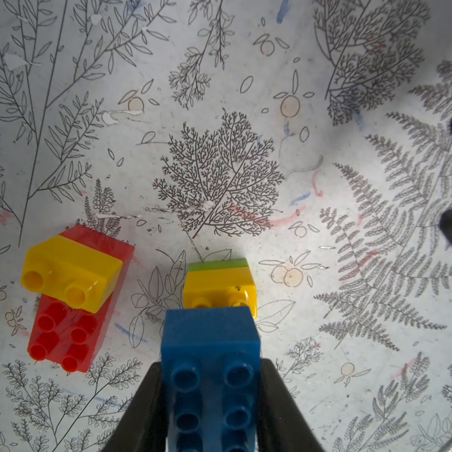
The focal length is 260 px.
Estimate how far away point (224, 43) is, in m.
0.113
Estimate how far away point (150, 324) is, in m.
0.146
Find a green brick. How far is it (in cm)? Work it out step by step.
Pixel: (237, 262)
Endpoints: (187, 267), (247, 262)
Apparent size = sqrt((247 - 187)^2 + (267 - 262)^2) = 60 px
Physical size ≈ 3.2 cm
Distance from the camera = focal length * physical size / apparent size = 260 * 3.2 / 60 = 13.9 cm
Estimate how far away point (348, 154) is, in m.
0.124
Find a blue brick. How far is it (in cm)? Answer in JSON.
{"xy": [212, 342], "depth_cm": 7.9}
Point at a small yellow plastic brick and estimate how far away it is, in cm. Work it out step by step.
Pixel: (224, 287)
Endpoints: (183, 292), (256, 292)
Apparent size = 256 - 183 = 73 px
Physical size ≈ 3.2 cm
Distance from the camera = focal length * physical size / apparent size = 260 * 3.2 / 73 = 11.4 cm
